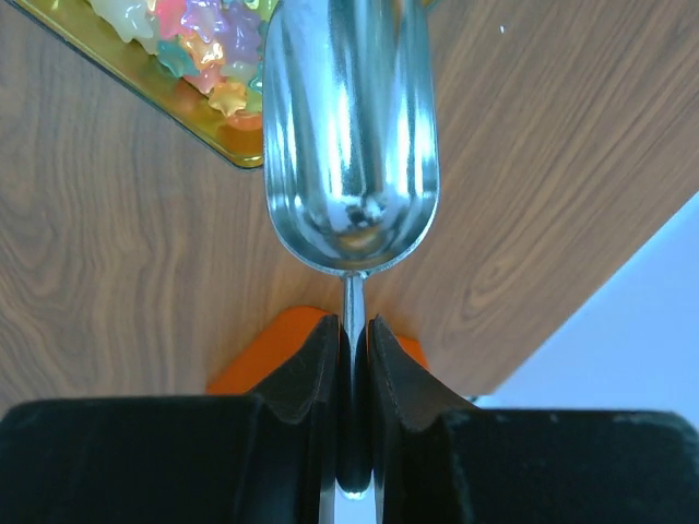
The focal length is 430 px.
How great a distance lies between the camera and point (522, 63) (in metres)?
0.261

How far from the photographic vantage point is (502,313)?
0.470m

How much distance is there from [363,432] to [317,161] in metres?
0.063

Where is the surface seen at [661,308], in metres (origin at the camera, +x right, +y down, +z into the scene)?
(0.298, 0.039, 0.418)

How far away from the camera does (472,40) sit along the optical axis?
0.244 meters

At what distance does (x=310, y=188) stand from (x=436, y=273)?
30.6 centimetres

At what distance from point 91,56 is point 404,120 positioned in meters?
0.139

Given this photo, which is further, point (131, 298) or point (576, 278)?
point (576, 278)

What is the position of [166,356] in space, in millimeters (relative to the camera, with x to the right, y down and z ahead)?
(-180, 82, 401)

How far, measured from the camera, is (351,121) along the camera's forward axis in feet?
0.312

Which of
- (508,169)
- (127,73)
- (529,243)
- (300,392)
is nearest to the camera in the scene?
(300,392)

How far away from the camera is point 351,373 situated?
102mm

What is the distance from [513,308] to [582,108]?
0.232 meters

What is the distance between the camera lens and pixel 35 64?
208 millimetres

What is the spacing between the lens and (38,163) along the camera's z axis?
243mm

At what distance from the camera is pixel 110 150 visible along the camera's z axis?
0.809ft

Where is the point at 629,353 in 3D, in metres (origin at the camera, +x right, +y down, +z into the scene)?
(0.284, 0.088, 0.445)

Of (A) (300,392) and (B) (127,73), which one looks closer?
(A) (300,392)

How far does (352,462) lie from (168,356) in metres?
0.356

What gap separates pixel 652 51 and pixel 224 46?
0.265m

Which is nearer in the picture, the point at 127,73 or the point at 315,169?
the point at 315,169

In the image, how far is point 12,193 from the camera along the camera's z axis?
25.3 cm

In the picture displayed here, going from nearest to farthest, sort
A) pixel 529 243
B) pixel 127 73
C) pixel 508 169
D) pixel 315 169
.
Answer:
pixel 315 169
pixel 127 73
pixel 508 169
pixel 529 243
